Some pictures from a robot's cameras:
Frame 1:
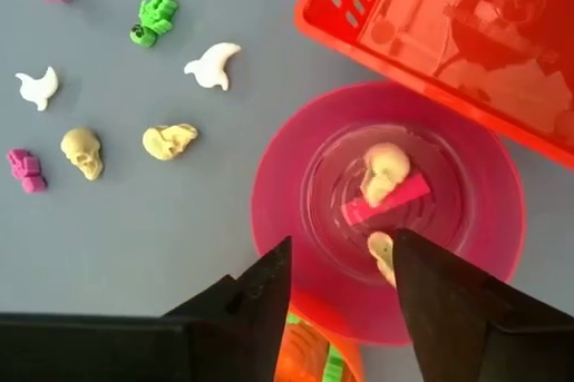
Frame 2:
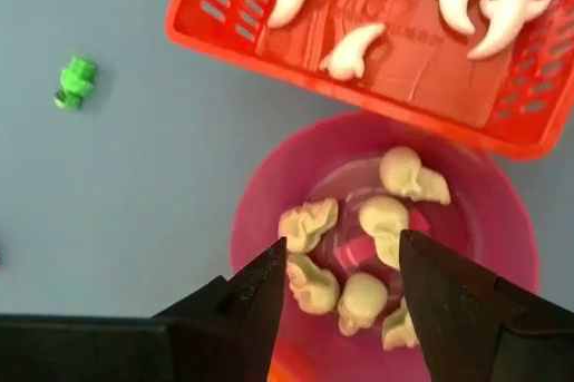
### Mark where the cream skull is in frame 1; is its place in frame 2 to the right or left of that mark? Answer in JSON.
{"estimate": "right"}

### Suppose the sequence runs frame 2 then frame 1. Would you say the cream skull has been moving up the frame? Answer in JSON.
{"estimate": "yes"}

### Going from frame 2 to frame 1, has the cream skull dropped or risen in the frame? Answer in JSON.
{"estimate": "risen"}

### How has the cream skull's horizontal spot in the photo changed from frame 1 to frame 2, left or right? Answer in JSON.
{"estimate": "right"}

